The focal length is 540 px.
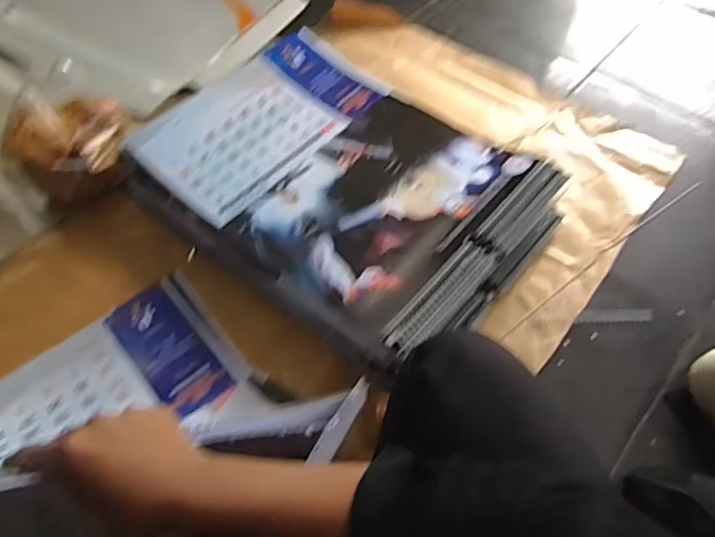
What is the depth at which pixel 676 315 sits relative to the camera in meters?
0.736

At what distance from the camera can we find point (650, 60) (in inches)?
45.85

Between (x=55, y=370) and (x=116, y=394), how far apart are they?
4.25 inches

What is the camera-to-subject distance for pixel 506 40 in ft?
3.898

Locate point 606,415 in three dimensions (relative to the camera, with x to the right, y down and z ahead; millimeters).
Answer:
(317, 187, 662)

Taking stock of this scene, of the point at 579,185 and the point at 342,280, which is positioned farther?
the point at 579,185

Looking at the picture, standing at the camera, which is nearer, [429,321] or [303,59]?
[429,321]

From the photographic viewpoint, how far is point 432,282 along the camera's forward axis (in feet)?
2.262

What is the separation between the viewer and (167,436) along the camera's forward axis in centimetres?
40.7

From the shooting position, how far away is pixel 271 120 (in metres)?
0.921

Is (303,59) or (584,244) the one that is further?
(303,59)

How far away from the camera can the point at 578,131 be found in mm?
938

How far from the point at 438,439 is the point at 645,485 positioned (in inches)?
11.91

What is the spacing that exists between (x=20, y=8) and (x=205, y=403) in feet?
3.555

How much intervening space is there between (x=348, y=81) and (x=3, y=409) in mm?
705

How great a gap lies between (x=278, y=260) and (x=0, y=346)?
1.401 feet

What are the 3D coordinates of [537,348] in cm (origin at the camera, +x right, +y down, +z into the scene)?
(24.9, 11.0, 72.5)

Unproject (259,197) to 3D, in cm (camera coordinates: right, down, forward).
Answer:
(-14.4, -10.6, 83.4)

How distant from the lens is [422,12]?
3.868 ft

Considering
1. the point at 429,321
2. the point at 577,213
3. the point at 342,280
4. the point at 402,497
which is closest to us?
the point at 402,497

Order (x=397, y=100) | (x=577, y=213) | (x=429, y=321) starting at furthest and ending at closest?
1. (x=397, y=100)
2. (x=577, y=213)
3. (x=429, y=321)

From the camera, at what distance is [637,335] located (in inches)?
28.78

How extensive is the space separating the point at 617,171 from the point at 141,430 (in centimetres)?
80.3
